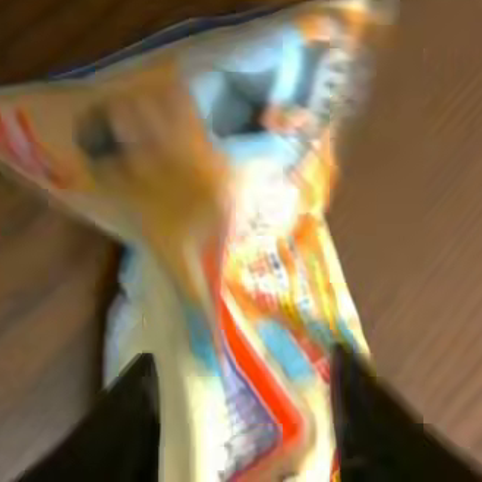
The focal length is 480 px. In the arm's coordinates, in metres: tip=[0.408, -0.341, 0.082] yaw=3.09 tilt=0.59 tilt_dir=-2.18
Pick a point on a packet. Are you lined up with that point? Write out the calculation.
Packet: at (243, 101)
Spot straight below the gripper: (151, 322)
Offset right in the image ≈ 0.030 m
Offset up in the image ≈ 0.083 m
Image right, in the arm's axes = (cos(yaw), sin(yaw)) = (cos(3.09), sin(3.09)) = (-0.999, 0.052)
Image up, in the arm's axes = (-sin(yaw), cos(yaw)) = (-0.052, -0.999)
Move = offset right · image right + offset up · image up = 0.030 · (-0.999, 0.052) + 0.083 · (-0.052, -0.999) = (-0.034, -0.081) m
Target = tip + move = (0.408, -0.341) + (-0.034, -0.081) = (0.374, -0.422) m
Length of the move = √((-0.034)² + (-0.081)²) = 0.088 m
Lined up (within 0.02 m)? 0.088 ≥ 0.02, so no
